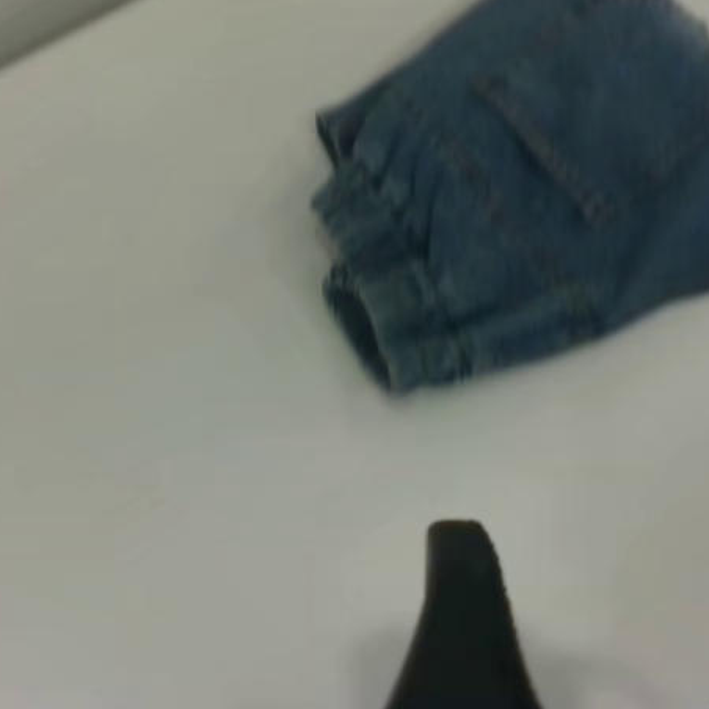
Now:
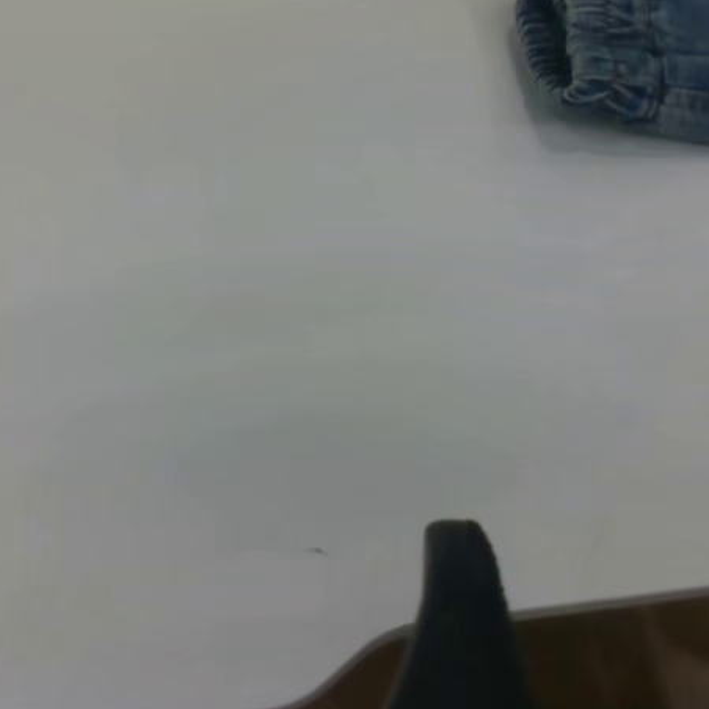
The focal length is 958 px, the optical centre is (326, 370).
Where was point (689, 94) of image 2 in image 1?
[490, 357]
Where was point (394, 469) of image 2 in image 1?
out of view
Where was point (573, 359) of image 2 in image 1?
hidden
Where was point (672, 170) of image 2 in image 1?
[500, 436]
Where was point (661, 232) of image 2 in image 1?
[511, 507]
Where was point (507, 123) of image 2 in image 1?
[348, 431]
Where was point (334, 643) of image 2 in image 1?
out of view
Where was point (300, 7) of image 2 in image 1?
[123, 360]
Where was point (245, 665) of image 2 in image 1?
out of view
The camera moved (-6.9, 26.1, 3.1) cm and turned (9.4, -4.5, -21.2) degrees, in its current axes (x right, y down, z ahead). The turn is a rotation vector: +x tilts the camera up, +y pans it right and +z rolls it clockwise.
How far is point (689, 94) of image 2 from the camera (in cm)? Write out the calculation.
In image 1: (490, 357)
Lens distortion: small
With the camera's turn undone = (490, 357) rotated by (-9.4, 4.5, 21.2) degrees = (534, 590)
Parallax in y = 590 - 94 = 496 px
Pixels from centre = 590 - 370 = 220 px
Depth = (focal length · move down - pixels from centre · move ahead) / parallax = (958 · 26.1 - 220 · 3.1) / 496 = (25003.8 - 682) / 496 = 24321.8 / 496 = 49.0 cm
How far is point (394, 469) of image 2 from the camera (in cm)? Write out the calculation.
In image 1: out of view, so can't triangulate
Depth ≈ 40.7 cm
